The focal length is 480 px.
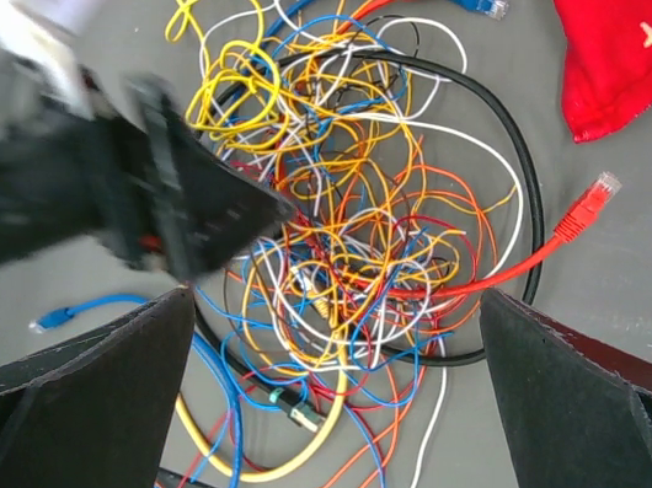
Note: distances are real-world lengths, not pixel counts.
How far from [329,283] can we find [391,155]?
103 millimetres

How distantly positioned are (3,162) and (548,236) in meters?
0.298

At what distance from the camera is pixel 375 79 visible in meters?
0.350

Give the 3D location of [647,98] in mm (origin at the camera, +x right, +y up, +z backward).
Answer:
(186, 84, -266)

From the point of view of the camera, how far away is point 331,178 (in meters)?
0.353

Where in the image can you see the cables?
(348, 219)

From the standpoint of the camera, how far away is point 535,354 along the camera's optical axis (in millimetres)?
106

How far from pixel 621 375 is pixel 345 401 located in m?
0.282

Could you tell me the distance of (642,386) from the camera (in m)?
0.075

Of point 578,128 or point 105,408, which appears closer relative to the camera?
point 105,408

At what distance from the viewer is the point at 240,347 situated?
378 mm

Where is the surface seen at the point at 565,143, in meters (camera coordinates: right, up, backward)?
(0.155, 0.065, -0.303)

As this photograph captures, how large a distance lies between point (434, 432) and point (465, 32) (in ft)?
0.911

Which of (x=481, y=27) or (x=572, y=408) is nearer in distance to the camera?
(x=572, y=408)

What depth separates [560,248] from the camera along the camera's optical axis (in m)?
0.300

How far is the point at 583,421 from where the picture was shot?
0.085m

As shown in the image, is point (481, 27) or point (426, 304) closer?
point (426, 304)

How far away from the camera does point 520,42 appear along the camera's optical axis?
1.043ft
